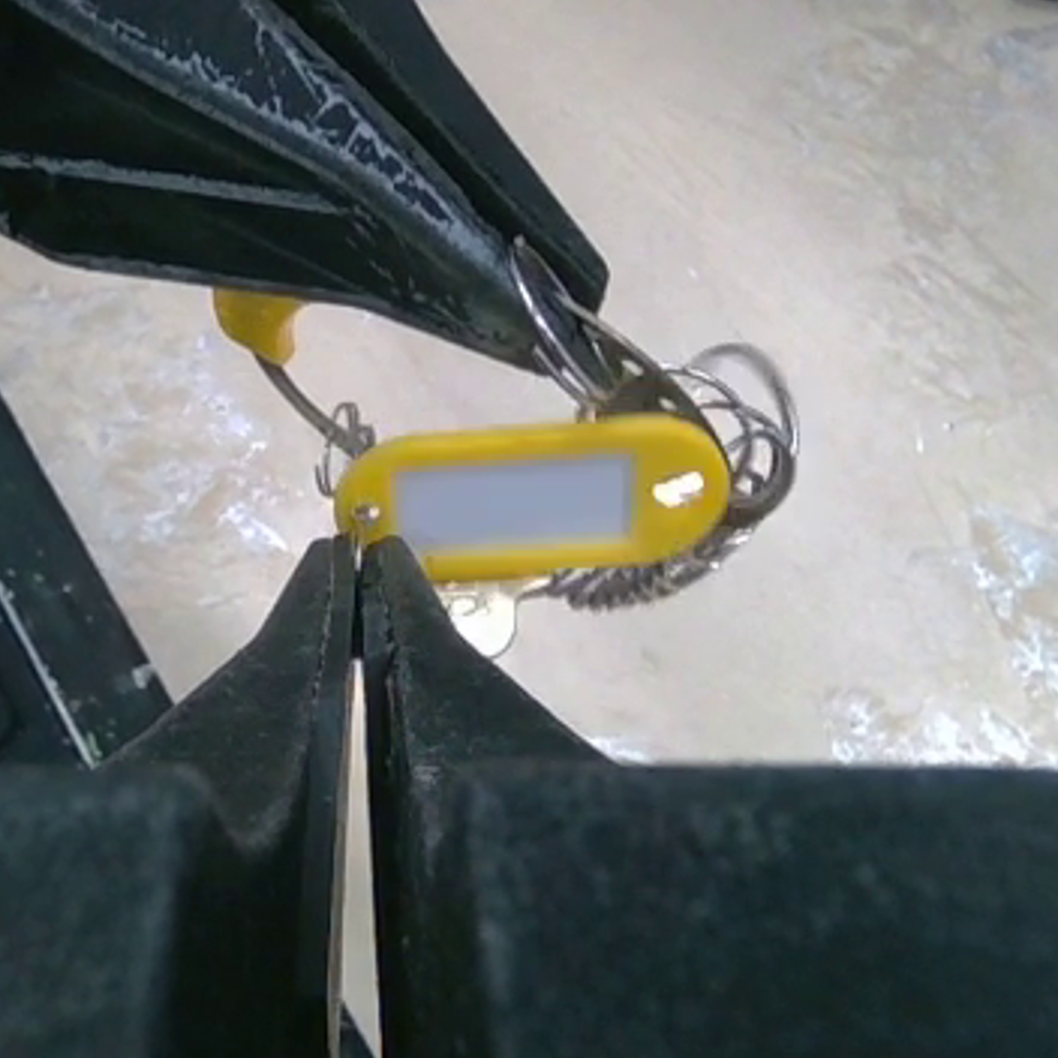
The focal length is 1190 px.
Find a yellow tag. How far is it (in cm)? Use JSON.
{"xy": [533, 500], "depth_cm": 15.0}
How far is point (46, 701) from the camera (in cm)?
41.7
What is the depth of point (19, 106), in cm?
14.3
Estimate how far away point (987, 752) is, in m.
0.372
